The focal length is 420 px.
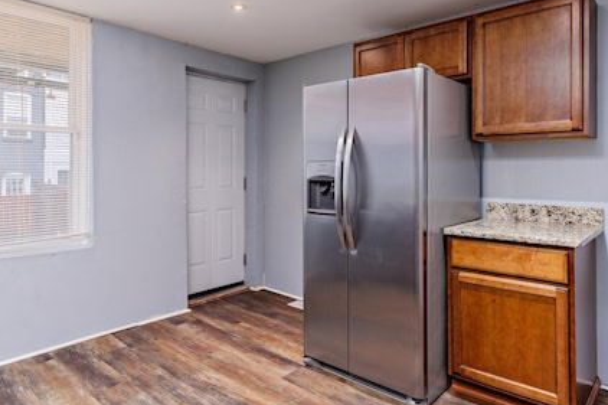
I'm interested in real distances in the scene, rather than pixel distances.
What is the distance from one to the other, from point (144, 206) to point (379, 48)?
2.32m

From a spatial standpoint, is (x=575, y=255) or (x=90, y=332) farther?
(x=90, y=332)

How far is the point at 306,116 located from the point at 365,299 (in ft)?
3.98

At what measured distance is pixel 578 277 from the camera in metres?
2.01

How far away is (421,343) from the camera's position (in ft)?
7.52

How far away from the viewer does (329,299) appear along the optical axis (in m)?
2.71

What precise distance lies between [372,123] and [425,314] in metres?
1.11

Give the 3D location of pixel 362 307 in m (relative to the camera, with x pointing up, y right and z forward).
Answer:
(-0.62, 0.36, 2.53)

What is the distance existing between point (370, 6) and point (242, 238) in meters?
2.79

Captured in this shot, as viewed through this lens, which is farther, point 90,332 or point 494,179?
point 90,332

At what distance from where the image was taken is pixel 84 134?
3244mm

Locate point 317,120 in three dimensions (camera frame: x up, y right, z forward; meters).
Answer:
(0.54, 0.09, 2.66)

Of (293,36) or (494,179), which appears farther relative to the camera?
(293,36)

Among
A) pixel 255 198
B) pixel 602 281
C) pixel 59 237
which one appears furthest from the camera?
pixel 255 198

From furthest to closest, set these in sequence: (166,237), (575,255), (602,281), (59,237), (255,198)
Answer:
(255,198), (166,237), (59,237), (602,281), (575,255)

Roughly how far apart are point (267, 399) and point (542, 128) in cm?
218

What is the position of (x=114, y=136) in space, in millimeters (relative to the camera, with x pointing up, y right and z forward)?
(540, -1494, 3396)

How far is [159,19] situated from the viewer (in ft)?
10.4

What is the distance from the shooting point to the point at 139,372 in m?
2.84

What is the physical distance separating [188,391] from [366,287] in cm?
120

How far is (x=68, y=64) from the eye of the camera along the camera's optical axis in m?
3.13

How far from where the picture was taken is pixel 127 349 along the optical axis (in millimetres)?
3186

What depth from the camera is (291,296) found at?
436 centimetres
